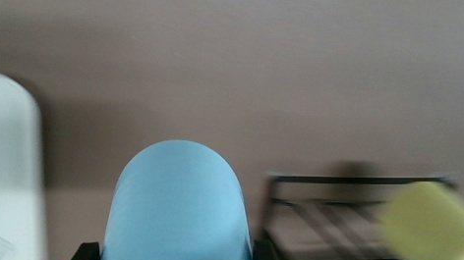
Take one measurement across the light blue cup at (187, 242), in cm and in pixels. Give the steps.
Physical size ≈ 5.7 cm
Opposite edges: (104, 242), (249, 242)
Size in the image = 249 - 104 = 145 px
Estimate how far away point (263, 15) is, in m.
0.355
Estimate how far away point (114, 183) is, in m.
0.368
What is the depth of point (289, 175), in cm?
40.9
